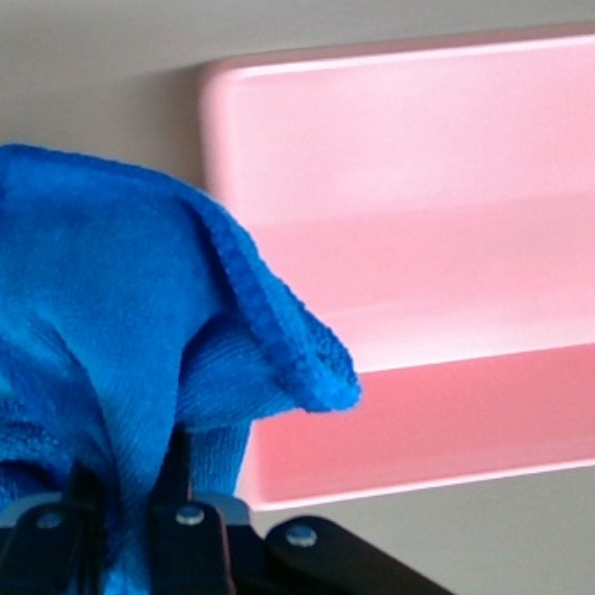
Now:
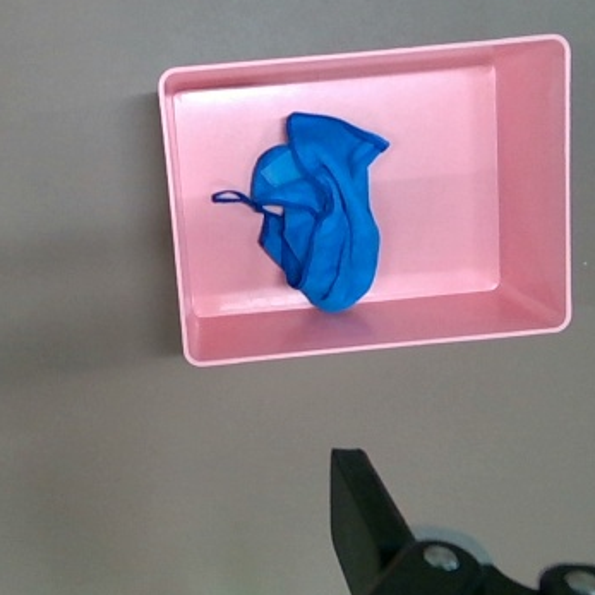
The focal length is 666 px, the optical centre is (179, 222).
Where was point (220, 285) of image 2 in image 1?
hidden
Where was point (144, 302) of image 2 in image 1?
hidden
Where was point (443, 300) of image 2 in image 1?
[576, 358]
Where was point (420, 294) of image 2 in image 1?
[543, 346]
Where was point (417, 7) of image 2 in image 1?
out of view
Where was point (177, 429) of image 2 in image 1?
hidden
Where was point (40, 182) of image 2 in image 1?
out of view
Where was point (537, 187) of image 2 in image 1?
out of view
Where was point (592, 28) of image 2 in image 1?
out of view
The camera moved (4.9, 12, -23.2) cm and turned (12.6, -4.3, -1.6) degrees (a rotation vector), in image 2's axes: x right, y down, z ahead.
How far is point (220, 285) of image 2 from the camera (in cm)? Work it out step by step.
Match in image 1: hidden, so can't triangulate
Depth by eye ≈ 63.6 cm
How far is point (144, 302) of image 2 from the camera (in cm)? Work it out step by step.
Match in image 1: hidden, so can't triangulate
Depth by eye ≈ 64.0 cm
